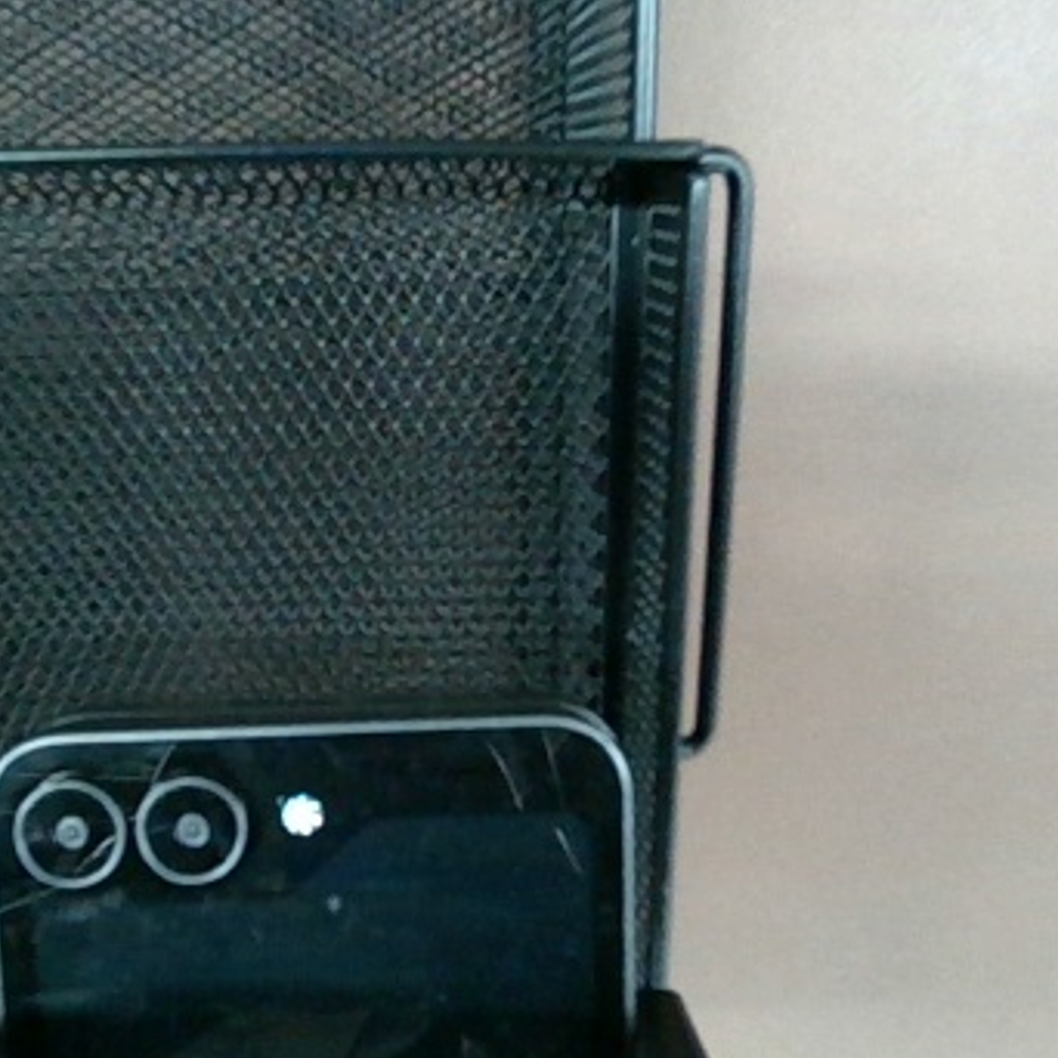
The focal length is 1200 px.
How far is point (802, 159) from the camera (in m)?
0.284
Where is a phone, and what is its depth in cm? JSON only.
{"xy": [310, 963], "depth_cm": 14.3}
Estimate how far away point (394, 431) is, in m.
0.289
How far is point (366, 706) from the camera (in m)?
0.144
